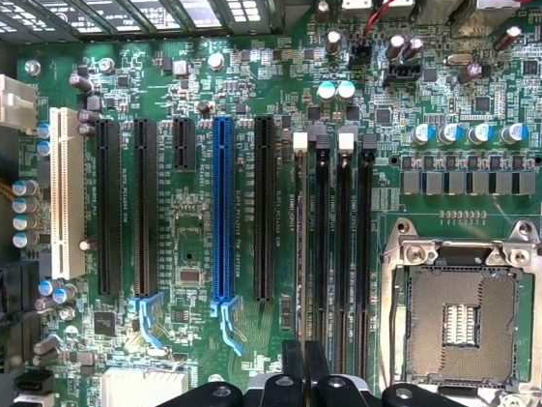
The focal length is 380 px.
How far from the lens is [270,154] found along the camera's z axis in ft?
0.609

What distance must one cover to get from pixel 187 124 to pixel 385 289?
127 millimetres

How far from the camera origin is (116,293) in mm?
195

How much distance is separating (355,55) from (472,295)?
127 mm

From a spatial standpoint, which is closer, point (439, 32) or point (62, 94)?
point (439, 32)

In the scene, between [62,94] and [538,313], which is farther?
[62,94]

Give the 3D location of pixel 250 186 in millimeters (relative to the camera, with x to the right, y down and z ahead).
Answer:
(-10, -9, 193)

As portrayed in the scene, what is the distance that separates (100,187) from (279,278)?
102 millimetres

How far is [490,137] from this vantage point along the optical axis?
0.590 feet

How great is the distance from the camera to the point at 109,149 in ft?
0.631

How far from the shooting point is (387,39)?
0.184m

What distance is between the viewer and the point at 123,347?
0.203 metres

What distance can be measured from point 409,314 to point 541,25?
0.150 m

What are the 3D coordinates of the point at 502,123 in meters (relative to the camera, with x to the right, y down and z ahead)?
(0.110, -0.038, 0.179)

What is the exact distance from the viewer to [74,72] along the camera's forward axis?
0.201 metres

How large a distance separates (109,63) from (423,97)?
0.527 ft

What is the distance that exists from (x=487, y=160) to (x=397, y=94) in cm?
5.3

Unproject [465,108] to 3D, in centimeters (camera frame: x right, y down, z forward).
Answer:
(9.3, -4.5, 18.1)

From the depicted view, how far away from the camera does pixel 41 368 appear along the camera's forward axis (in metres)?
0.207

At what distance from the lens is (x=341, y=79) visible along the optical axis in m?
0.187
